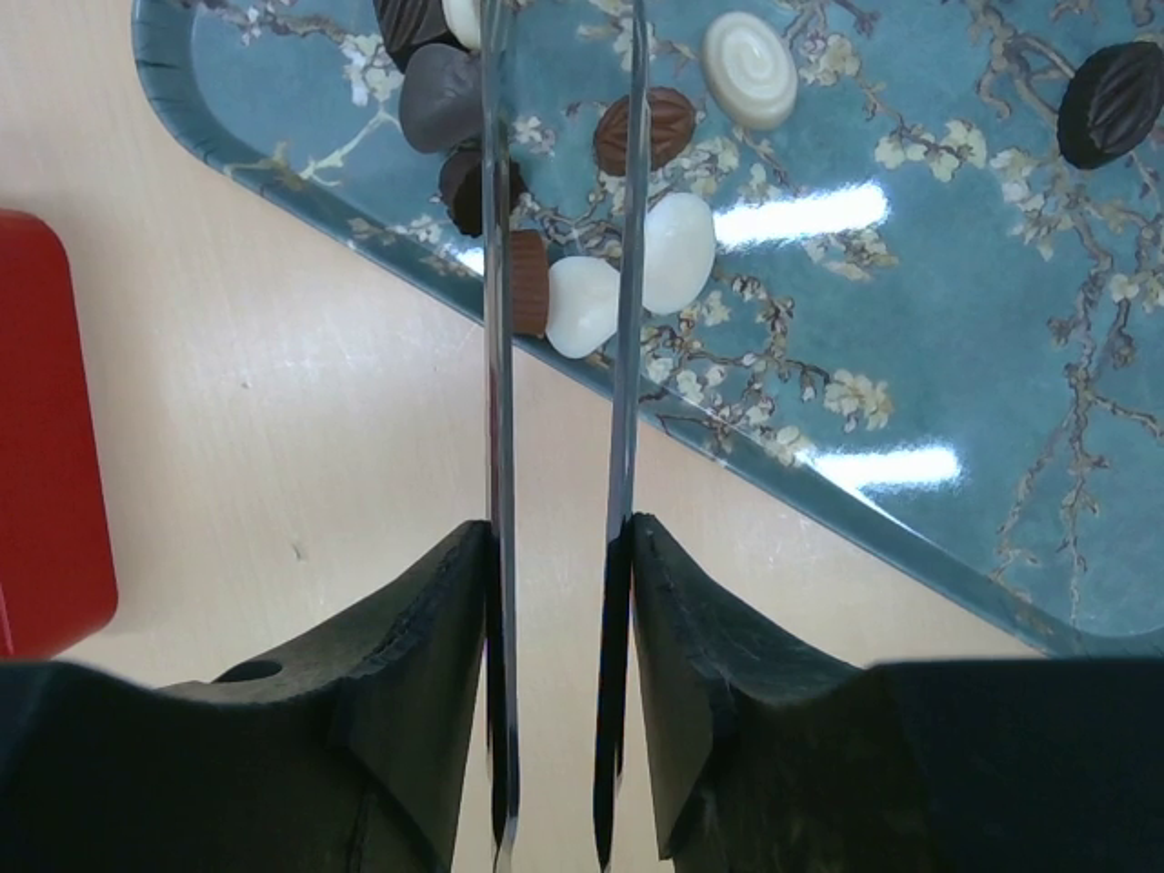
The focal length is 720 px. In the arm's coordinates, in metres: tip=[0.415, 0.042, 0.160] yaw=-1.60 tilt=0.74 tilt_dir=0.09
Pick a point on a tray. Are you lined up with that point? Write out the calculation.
Tray: pixel (919, 346)
Spot straight below the gripper: (609, 446)
Gap right in the picture ≈ 0.110 m
Gap up in the picture ≈ 0.036 m
Picture right, in the arm's axes = (cos(yaw), sin(yaw)) = (cos(-1.60), sin(-1.60)) = (-0.029, -1.000)
Picture up, in the arm's axes = (-sin(yaw), cos(yaw)) = (1.000, -0.029)
Move = gap right × picture right + gap up × picture up = 0.110 × (-0.029, -1.000) + 0.036 × (1.000, -0.029) = (0.033, -0.111) m
Target = tip + move = (0.415, 0.042) + (0.033, -0.111) = (0.448, -0.069) m
Distance to move = √(0.033² + (-0.111)²) = 0.116 m
Lined up (within 0.02 m)? 0.116 ≥ 0.02, so no
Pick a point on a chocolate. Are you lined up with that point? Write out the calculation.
Chocolate: pixel (1113, 99)
Spot straight below the gripper: (609, 446)
Gap right in the picture ≈ 0.156 m
Gap up in the picture ≈ 0.111 m
Picture right, in the arm's axes = (cos(yaw), sin(yaw)) = (cos(-1.60), sin(-1.60)) = (-0.029, -1.000)
Picture up, in the arm's axes = (-sin(yaw), cos(yaw)) = (1.000, -0.029)
Move = gap right × picture right + gap up × picture up = 0.156 × (-0.029, -1.000) + 0.111 × (1.000, -0.029) = (0.106, -0.159) m
Target = tip + move = (0.415, 0.042) + (0.106, -0.159) = (0.521, -0.117) m
Distance to move = √(0.106² + (-0.159)²) = 0.191 m
Lined up (within 0.02 m)? 0.191 ≥ 0.02, so no
